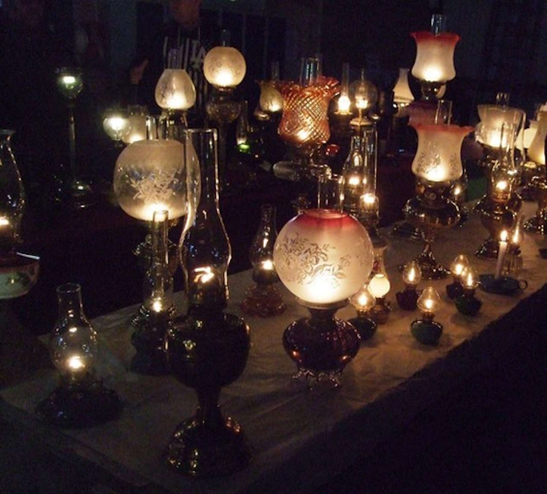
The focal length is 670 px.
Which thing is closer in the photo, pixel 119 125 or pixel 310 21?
pixel 119 125

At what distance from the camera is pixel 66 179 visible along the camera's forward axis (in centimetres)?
218

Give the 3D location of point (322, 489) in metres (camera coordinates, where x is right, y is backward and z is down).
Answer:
(0.10, -1.40, 0.50)

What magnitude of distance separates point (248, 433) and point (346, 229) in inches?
15.8

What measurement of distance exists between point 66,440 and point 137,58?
3143 mm

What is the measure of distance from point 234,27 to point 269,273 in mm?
4474

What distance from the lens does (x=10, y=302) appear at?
4.52ft

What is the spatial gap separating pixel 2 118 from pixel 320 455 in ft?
6.85

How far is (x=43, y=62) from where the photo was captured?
2738 mm

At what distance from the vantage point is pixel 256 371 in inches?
53.7

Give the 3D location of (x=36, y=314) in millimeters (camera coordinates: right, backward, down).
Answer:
(-746, -2123, 214)

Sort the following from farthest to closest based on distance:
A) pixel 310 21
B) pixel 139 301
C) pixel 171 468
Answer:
1. pixel 310 21
2. pixel 139 301
3. pixel 171 468

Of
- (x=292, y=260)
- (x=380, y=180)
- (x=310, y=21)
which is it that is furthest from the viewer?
(x=310, y=21)

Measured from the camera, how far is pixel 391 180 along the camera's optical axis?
10.8 ft

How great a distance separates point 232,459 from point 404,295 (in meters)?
0.82

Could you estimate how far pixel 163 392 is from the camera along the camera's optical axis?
1267 mm

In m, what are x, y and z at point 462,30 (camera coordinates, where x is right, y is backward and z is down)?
(2.04, -7.26, -2.33)

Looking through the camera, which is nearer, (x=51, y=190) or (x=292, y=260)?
(x=292, y=260)

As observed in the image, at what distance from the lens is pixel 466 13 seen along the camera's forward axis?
718 centimetres

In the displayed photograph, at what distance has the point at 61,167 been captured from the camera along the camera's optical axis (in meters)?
2.20

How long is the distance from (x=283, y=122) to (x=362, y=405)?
132cm

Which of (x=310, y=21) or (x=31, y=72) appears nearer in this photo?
(x=31, y=72)

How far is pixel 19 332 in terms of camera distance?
1.32 m
